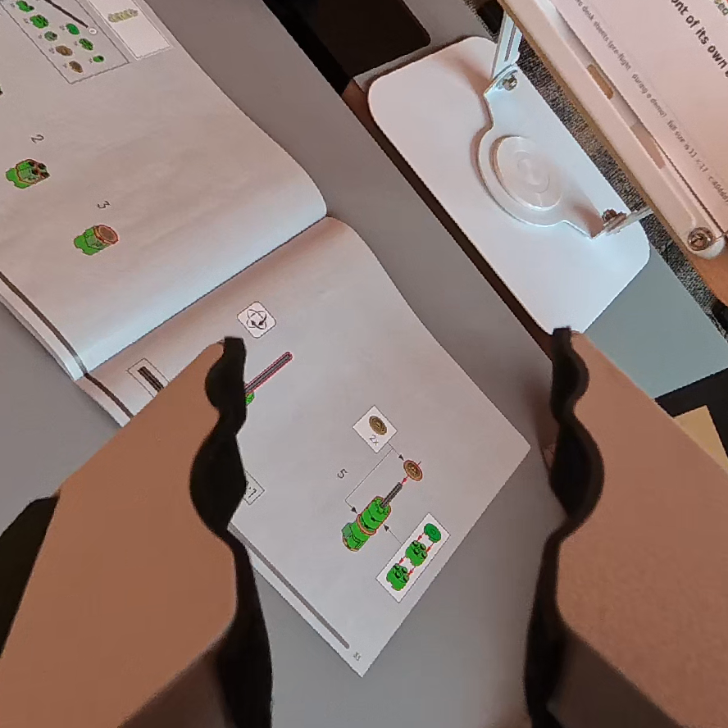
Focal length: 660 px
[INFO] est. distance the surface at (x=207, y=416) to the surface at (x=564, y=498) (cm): 6.0
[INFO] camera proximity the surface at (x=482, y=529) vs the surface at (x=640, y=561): surface at (x=640, y=561)
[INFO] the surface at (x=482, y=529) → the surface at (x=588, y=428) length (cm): 29.0
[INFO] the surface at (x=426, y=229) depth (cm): 44.0
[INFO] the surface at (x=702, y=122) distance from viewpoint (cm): 31.9
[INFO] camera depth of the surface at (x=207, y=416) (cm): 10.7
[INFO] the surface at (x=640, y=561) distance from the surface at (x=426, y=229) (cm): 38.1
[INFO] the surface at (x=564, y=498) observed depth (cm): 10.7
